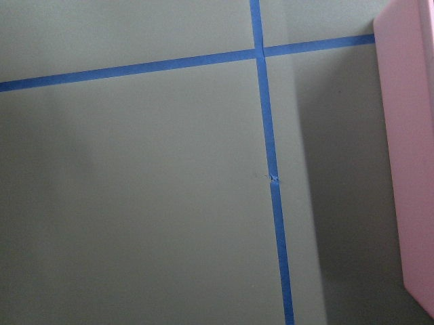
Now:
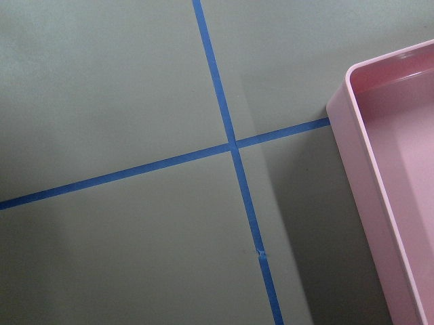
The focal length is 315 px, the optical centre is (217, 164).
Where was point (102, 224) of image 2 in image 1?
[97, 125]
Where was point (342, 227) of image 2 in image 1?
[367, 160]
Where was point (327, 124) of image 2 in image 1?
[371, 41]
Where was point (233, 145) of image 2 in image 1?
[260, 53]
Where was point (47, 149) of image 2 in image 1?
[40, 29]
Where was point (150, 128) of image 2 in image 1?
[165, 19]
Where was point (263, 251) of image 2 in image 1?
[276, 177]
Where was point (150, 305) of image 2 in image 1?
[143, 221]
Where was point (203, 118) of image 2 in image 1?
[228, 15]
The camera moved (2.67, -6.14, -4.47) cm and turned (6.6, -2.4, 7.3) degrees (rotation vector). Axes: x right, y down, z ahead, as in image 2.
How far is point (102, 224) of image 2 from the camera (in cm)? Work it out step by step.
In image 1: (97, 125)
Lens distortion: small
Corrected for the turn = (97, 125) rotated by (-6.6, 2.4, -7.3) degrees = (111, 176)
Disparity in y = 176 - 224 = -48 px
Pixels from centre = 176 - 164 = 12 px
Depth = (focal length * move down - pixels from centre * move ahead) / disparity = (315 * (-6.14) - 12 * (-4.47)) / (-48) = (-1934.1 - (-53.64)) / (-48) = -1880.46 / (-48) = 39.2 cm
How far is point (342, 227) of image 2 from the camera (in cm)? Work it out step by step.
In image 1: (367, 160)
Lens distortion: small
Corrected for the turn = (367, 160) rotated by (-6.6, 2.4, -7.3) degrees = (384, 176)
Disparity in y = 176 - 227 = -51 px
Pixels from centre = 176 - 164 = 12 px
Depth = (focal length * move down - pixels from centre * move ahead) / disparity = (315 * (-6.14) - 12 * (-4.47)) / (-51) = (-1934.1 - (-53.64)) / (-51) = -1880.46 / (-51) = 36.9 cm
